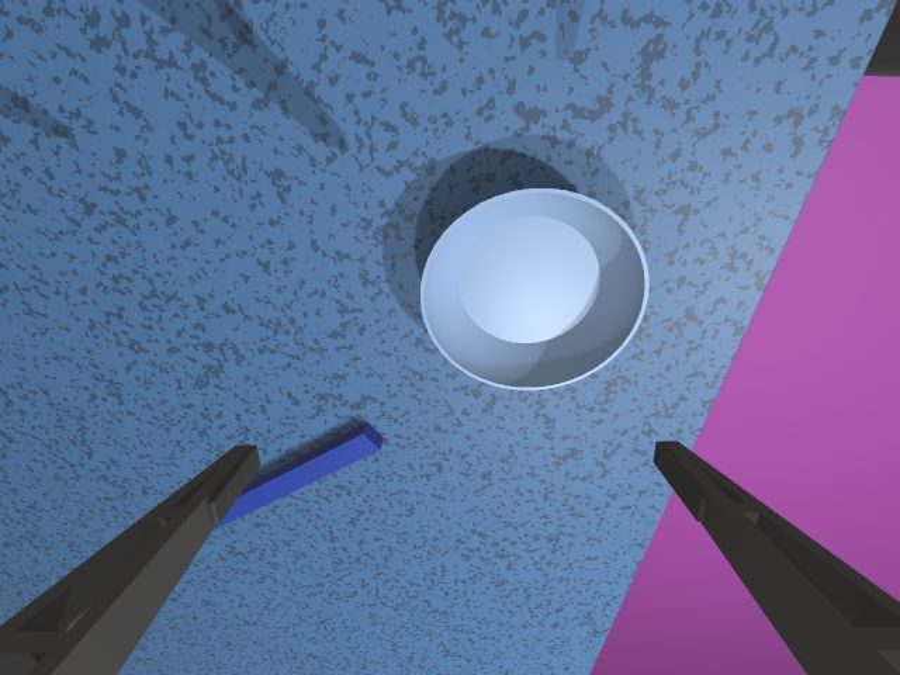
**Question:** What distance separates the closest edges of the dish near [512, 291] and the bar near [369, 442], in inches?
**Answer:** 3.6 in

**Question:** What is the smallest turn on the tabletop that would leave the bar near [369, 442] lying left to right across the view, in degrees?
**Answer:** 36 degrees

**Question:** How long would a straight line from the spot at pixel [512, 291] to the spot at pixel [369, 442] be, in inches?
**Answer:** 5.4 in

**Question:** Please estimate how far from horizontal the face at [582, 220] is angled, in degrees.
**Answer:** 45 degrees

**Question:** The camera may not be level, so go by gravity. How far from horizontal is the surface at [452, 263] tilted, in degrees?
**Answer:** 44 degrees

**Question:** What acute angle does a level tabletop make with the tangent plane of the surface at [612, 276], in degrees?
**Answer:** 44 degrees

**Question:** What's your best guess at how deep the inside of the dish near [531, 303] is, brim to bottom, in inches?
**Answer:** 0.8 in

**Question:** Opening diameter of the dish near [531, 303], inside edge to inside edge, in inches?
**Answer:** 4.0 in

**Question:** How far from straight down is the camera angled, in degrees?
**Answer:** 33 degrees

